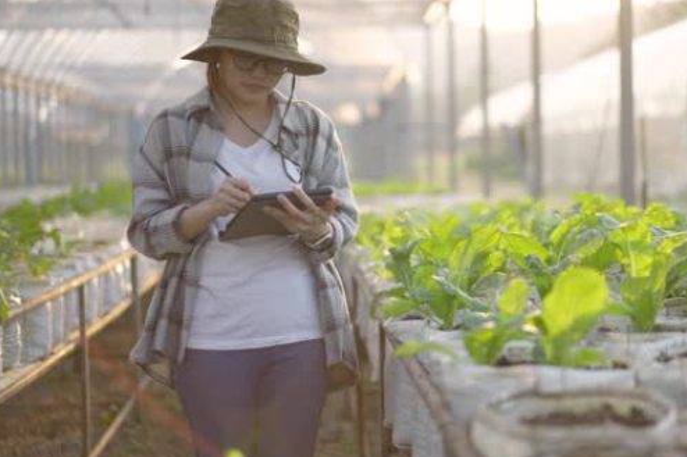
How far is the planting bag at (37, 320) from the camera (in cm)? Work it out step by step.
Endpoints: (33, 277), (38, 361)
Actual size ~ 28.0 cm
Size in pixels = sqrt((38 - 33)**2 + (361 - 277)**2) = 84 px
Focal length ~ 1270 px
Distance from the camera = focal length * actual size / size in pixels = 1270 * 28.0 / 84 = 423.3 cm
